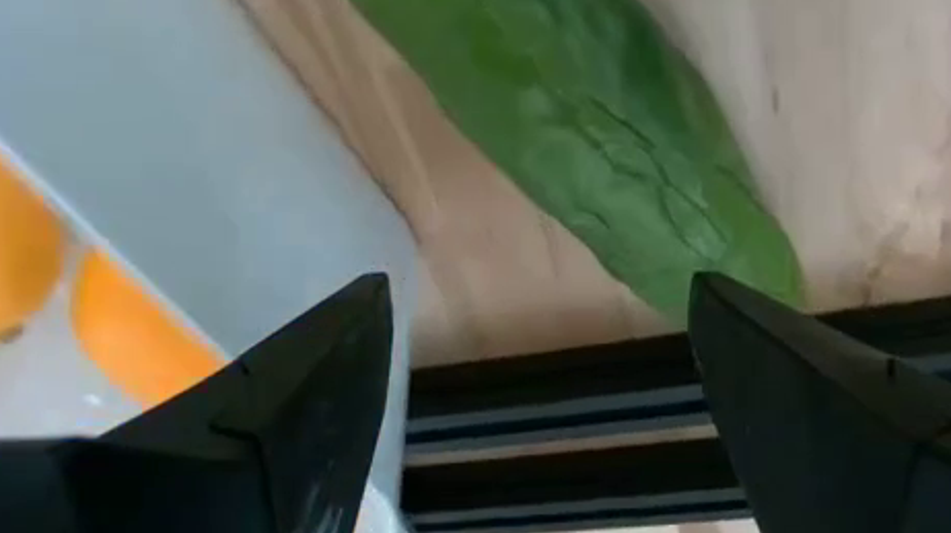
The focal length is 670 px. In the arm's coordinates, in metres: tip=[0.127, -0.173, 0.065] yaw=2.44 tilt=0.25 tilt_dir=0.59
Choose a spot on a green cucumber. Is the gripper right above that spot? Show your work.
Green cucumber: pixel (554, 85)
Where the gripper would land: (546, 174)
Gap right in the picture ≈ 0.000 m
Gap up in the picture ≈ 0.021 m
Picture right, in the arm's axes = (cos(yaw), sin(yaw)) = (cos(2.44), sin(2.44)) = (-0.764, 0.645)
Picture up, in the arm's axes = (-sin(yaw), cos(yaw)) = (-0.645, -0.764)
Move = gap right * picture right + gap up * picture up = 0.000 * (-0.764, 0.645) + 0.021 * (-0.645, -0.764) = (-0.014, -0.016) m
Goal = tip + move = (0.127, -0.173) + (-0.014, -0.016) = (0.113, -0.189) m
Length of the move = sqrt((-0.014)^2 + (-0.016)^2) = 0.021 m
Lined up (within 0.02 m)? 0.021 >= 0.02, so no
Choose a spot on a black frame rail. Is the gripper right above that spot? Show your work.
Black frame rail: pixel (616, 474)
Where the gripper would land: (546, 174)
Gap right in the picture ≈ 0.033 m
Gap up in the picture ≈ -0.141 m
Picture right, in the arm's axes = (cos(yaw), sin(yaw)) = (cos(2.44), sin(2.44)) = (-0.764, 0.645)
Picture up, in the arm's axes = (-sin(yaw), cos(yaw)) = (-0.645, -0.764)
Move = gap right * picture right + gap up * picture up = 0.033 * (-0.764, 0.645) + (-0.141) * (-0.645, -0.764) = (0.066, 0.129) m
Goal = tip + move = (0.127, -0.173) + (0.066, 0.129) = (0.193, -0.044) m
Length of the move = sqrt(0.066^2 + 0.129^2) = 0.145 m
Lined up (within 0.02 m)? 0.145 >= 0.02, so no
